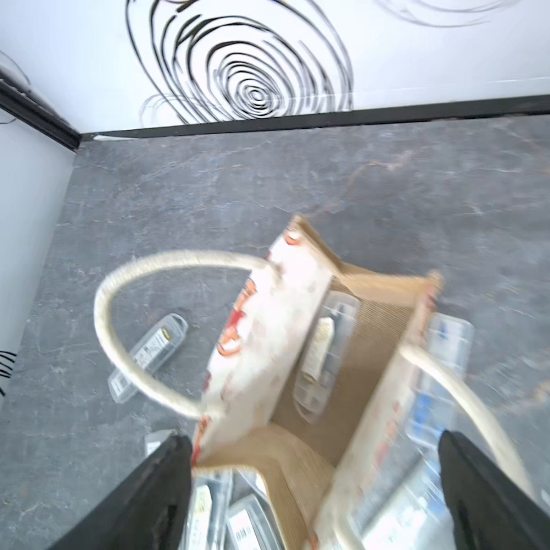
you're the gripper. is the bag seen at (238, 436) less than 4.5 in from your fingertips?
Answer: No
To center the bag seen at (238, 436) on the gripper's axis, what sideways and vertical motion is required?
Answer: 3.0 in left, then 6.7 in down
